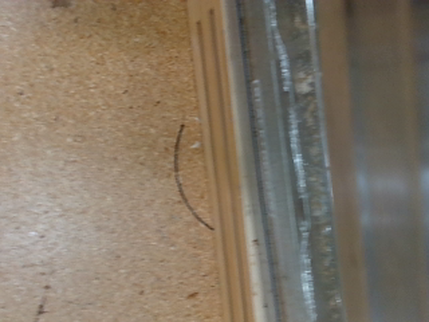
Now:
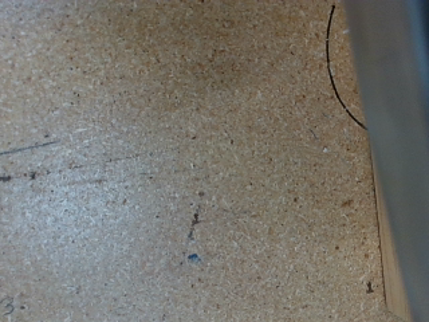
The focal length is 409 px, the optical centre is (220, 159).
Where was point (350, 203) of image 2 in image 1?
[196, 295]
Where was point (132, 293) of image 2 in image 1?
out of view
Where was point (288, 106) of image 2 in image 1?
[137, 209]
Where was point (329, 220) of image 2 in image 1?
[174, 311]
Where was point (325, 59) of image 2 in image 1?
[173, 169]
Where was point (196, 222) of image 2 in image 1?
[41, 312]
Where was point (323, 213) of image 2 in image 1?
[169, 305]
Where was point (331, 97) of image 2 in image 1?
[179, 201]
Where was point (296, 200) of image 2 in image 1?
[143, 293]
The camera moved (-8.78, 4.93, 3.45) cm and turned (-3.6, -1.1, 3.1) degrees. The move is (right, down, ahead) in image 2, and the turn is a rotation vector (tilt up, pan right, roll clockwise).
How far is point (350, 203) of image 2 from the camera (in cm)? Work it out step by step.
Match in image 1: (196, 295)
Lens distortion: small
With the camera's turn undone = (196, 295) rotated by (3.6, 1.1, -3.1) degrees = (211, 268)
Parallax in x = 211 - 350 = -139 px
Pixels from centre = 211 - 220 = -9 px
Depth = (focal length * move right - pixels from centre * move ahead) / parallax = (409 * (-8.78) - (-9) * 3.45) / (-139) = (-3591.02 - (-31.05)) / (-139) = -3559.97 / (-139) = 25.6 cm
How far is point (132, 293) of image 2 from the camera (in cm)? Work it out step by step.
Match in image 1: out of view, so can't triangulate
Estimated depth ≈ 22.1 cm
